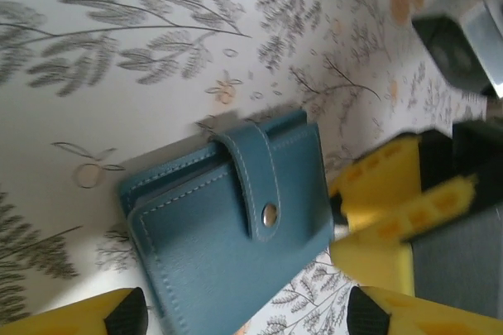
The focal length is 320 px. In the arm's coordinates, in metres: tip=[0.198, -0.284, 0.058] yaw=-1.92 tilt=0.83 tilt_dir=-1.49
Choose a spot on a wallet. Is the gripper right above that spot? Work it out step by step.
Wallet: at (230, 233)
Spot straight below the gripper: (187, 273)
Error right in the image ≈ 0.020 m
Error up in the image ≈ 0.010 m
Image right, in the arm's axes = (cos(yaw), sin(yaw)) = (cos(-1.92), sin(-1.92)) = (-0.342, -0.940)
Image up, in the arm's axes = (-sin(yaw), cos(yaw)) = (0.940, -0.342)
Move = error right × image right + error up × image up = 0.020 × (-0.342, -0.940) + 0.010 × (0.940, -0.342) = (0.003, -0.022) m
New position = tip + move = (0.198, -0.284) + (0.003, -0.022) = (0.201, -0.306) m
Length of the move = √(0.003² + (-0.022)²) = 0.022 m
Lined up (within 0.02 m)? 0.022 ≥ 0.02, so no
